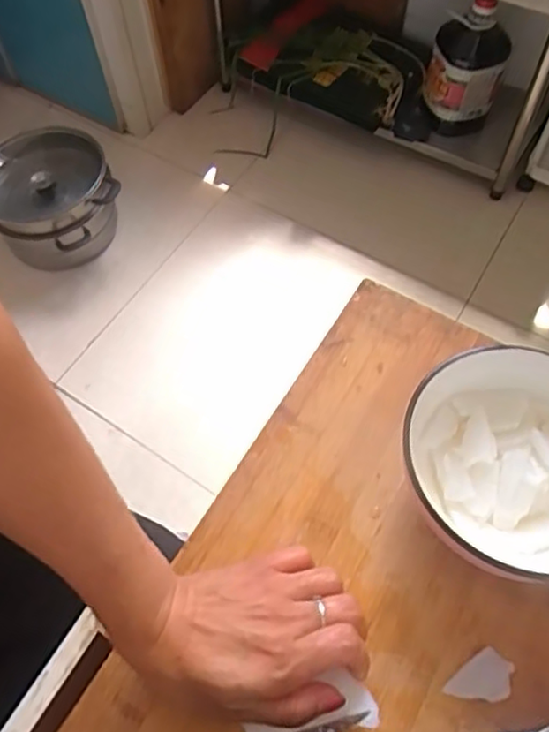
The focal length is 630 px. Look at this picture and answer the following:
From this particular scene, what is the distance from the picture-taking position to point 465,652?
423 millimetres

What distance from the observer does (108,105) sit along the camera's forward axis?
60.03 inches

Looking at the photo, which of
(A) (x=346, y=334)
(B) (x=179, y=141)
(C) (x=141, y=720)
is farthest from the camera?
(B) (x=179, y=141)

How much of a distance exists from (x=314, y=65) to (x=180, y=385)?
79.3cm

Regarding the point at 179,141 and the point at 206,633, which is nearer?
the point at 206,633

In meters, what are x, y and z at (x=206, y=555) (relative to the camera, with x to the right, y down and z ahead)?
(-0.047, 0.125, 0.455)

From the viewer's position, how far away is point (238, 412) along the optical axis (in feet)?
4.203

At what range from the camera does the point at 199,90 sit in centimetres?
155.4

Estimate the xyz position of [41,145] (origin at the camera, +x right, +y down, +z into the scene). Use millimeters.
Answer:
(-524, -494, 1335)

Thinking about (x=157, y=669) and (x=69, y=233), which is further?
(x=69, y=233)

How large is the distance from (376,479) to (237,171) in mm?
1241

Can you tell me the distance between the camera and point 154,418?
1228mm

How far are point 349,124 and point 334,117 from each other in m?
0.039

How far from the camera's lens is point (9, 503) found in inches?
12.30

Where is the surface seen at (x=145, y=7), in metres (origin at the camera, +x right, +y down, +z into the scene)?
(-0.293, -0.809, 1.312)

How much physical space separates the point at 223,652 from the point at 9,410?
0.182 meters

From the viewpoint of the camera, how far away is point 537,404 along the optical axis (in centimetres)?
45.3

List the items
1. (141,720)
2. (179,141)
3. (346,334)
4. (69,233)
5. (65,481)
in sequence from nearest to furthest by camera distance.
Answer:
(65,481) < (141,720) < (346,334) < (69,233) < (179,141)

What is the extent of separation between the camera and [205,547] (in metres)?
0.457

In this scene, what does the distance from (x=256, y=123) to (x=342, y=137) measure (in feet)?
0.813

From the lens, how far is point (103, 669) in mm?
427

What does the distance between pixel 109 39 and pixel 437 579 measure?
52.92 inches

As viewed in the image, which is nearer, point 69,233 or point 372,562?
point 372,562
